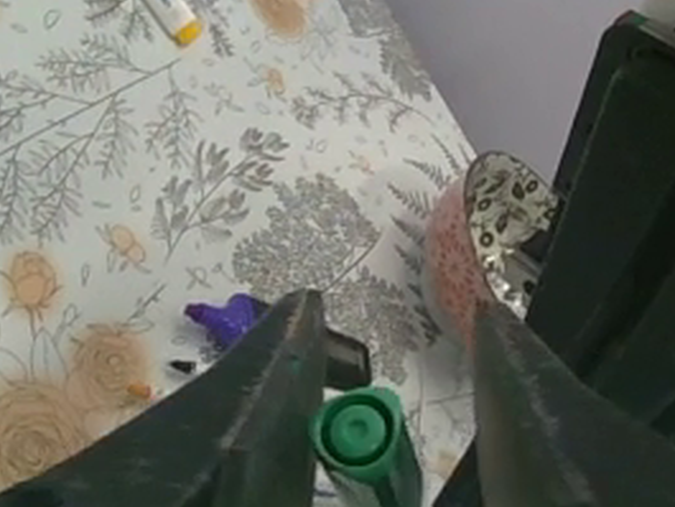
Q: Is pixel (x=143, y=368) at a shallower depth than pixel (x=419, y=449)? Return JSON.
A: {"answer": true}
Q: I'm trying to tell which is farther from the camera, pixel (x=625, y=113) or pixel (x=266, y=245). Return JSON.
A: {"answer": "pixel (x=266, y=245)"}
Q: How far is pixel (x=347, y=337) from me, looking through this camera (centimetres)? Return JSON.
A: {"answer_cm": 42.8}
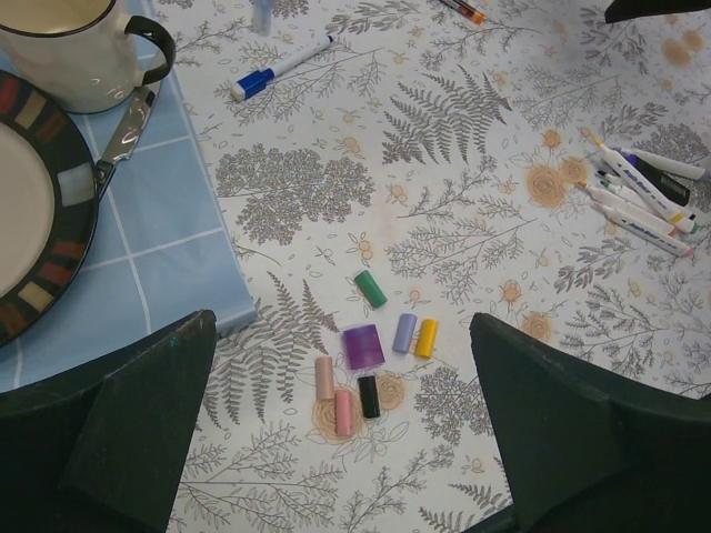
Q: Is pixel (x=108, y=493) at a shallower depth than pixel (x=482, y=504)? Return JSON.
A: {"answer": true}
Q: I'm trying to tell which is farther from the camera, pixel (x=124, y=456) or pixel (x=207, y=330). Return JSON.
A: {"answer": "pixel (x=207, y=330)"}
Q: How far is pixel (x=619, y=295) from me, looking through this camera (centimetres)? Return JSON.
A: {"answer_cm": 40.6}
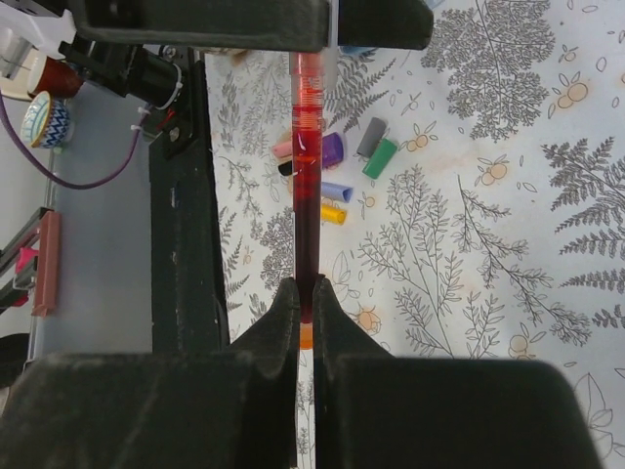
Q: Is pixel (x=390, y=426) at a shallower depth than pixel (x=308, y=177)? Return JSON.
A: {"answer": true}
Q: I'm trying to tell which is farther from the camera, pixel (x=107, y=349) or pixel (x=512, y=200). Return JSON.
A: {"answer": "pixel (x=107, y=349)"}
Q: How far is pixel (x=17, y=63) from me, looking through this camera (centimetres)? Return JSON.
A: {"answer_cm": 117.1}
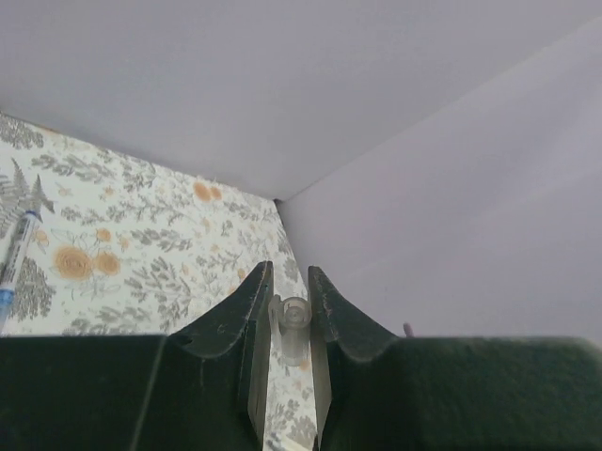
Q: Is pixel (x=44, y=35) at a shallower depth than pixel (x=467, y=321)? Return JSON.
A: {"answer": true}
Q: I'm trying to tell which is farther from the camera, pixel (x=577, y=54) or pixel (x=148, y=326). Return JSON.
A: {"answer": "pixel (x=577, y=54)"}
Q: How far is pixel (x=204, y=334) from me, looking through this camera (centimetres)? Return JSON.
A: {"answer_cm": 7.8}
